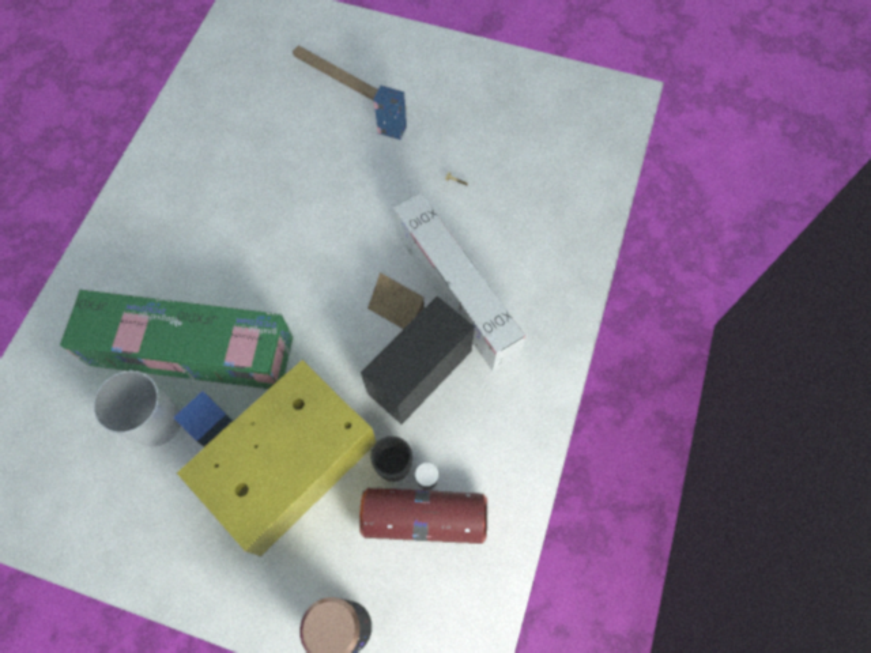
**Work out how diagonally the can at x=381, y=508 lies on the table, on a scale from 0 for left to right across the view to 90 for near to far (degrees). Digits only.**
3

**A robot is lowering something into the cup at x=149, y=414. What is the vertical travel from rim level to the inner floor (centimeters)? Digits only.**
8.1

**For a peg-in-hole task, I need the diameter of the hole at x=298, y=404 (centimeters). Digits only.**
1.3

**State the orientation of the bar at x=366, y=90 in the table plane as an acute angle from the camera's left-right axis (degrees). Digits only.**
35

